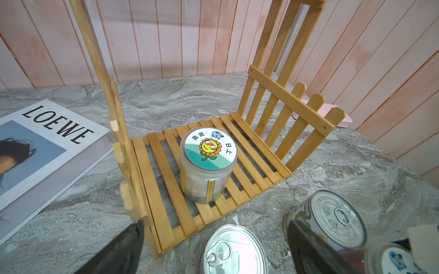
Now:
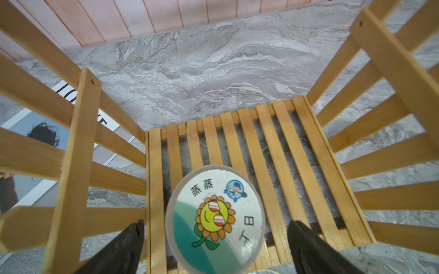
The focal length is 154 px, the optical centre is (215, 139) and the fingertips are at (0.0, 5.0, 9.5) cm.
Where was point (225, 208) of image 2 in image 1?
[214, 142]
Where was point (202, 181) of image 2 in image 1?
[198, 133]
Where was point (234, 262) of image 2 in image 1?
[227, 161]
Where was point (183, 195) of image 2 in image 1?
[188, 141]
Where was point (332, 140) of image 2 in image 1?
[256, 130]
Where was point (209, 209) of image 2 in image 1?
[206, 144]
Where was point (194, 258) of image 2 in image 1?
[205, 165]
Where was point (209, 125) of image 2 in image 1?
[182, 131]
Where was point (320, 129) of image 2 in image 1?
[249, 127]
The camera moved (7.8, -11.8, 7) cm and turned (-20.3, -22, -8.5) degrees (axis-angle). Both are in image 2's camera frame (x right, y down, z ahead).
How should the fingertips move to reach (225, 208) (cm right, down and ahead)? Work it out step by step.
Same point in image 1: (214, 142)
Lens distortion: small
Corrected for the turn = (214, 142) rotated by (20.3, 22, 8.5) degrees = (282, 88)
Parallax in y = 88 − 208 = -120 px
Pixels from centre = 88 − 139 = -51 px
Depth = (focal length × move down − pixels from centre × move ahead) ÷ parallax = (154 × (-11.8) − (-51) × 7) ÷ (-120) = (-1817.2 − (-357)) ÷ (-120) = -1460.2 ÷ (-120) = 12.2 cm
Right of the camera ≈ 0.8 cm
Down from the camera ≈ 5.1 cm
Offset = (right, down, depth) − fingertips = (0.8, 5.1, 12.2) − (0.0, 5.0, 9.5) = (0.8, 0.1, 2.7) cm
Between the fingers? no
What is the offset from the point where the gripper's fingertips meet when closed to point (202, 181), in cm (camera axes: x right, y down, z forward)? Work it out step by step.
Same point in image 1: (198, 133)
Lens distortion: small
Corrected for the turn = (198, 133) rotated by (20.3, 22, 8.5) degrees = (266, 75)
Parallax in y = 75 − 181 = -106 px
Pixels from centre = 75 − 139 = -64 px
Depth = (focal length × move down − pixels from centre × move ahead) ÷ parallax = (154 × (-11.8) − (-64) × 7) ÷ (-106) = (-1817.2 − (-448)) ÷ (-106) = -1369.2 ÷ (-106) = 12.9 cm
Right of the camera ≈ -1.1 cm
Down from the camera ≈ 3.3 cm
Offset = (right, down, depth) − fingertips = (-1.1, 3.3, 12.9) − (0.0, 5.0, 9.5) = (-1.1, -1.7, 3.4) cm
Between the fingers? no
